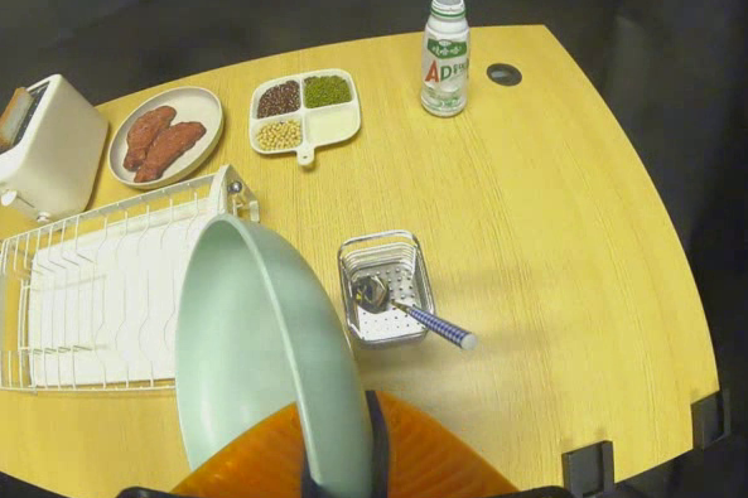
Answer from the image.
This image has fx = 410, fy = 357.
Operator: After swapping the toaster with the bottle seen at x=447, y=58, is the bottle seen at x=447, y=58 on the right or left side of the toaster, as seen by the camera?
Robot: Left.
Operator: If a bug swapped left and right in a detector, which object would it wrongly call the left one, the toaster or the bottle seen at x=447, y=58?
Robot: The bottle.
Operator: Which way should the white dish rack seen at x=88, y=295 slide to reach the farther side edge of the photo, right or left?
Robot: Right.
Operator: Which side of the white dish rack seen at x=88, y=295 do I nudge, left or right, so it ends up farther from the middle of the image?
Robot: Right.
